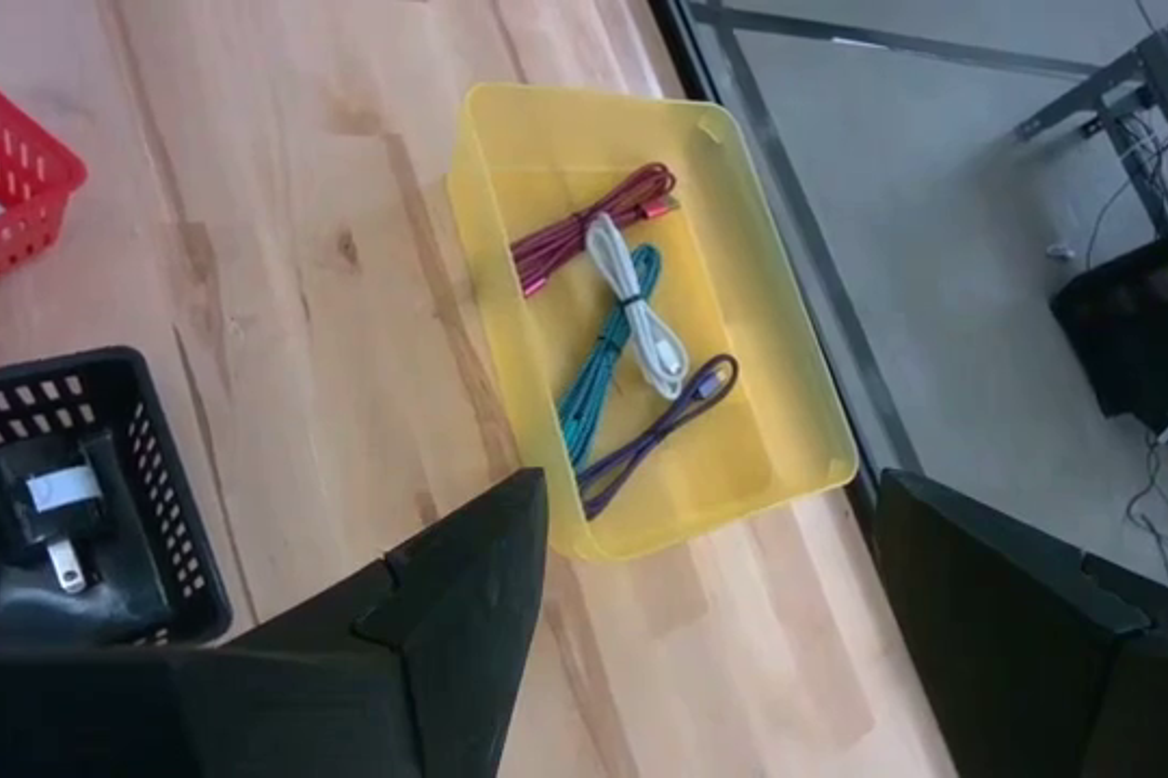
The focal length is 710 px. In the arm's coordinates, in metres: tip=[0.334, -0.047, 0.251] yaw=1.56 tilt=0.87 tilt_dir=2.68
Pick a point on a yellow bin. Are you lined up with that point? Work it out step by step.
Yellow bin: pixel (550, 141)
Going straight down, the gripper lands at: (416, 625)
Gap right in the image ≈ 0.036 m
Gap up in the image ≈ 0.281 m
Image right, in the arm's axes = (cos(yaw), sin(yaw)) = (cos(1.56), sin(1.56)) = (0.011, 1.000)
Image up, in the arm's axes = (-sin(yaw), cos(yaw)) = (-1.000, 0.011)
Move = gap right × image right + gap up × image up = 0.036 × (0.011, 1.000) + 0.281 × (-1.000, 0.011) = (-0.281, 0.039) m
Target = tip + move = (0.334, -0.047) + (-0.281, 0.039) = (0.053, -0.008) m
Length of the move = √((-0.281)² + 0.039²) = 0.284 m
Lined up (within 0.02 m)? 0.284 ≥ 0.02, so no
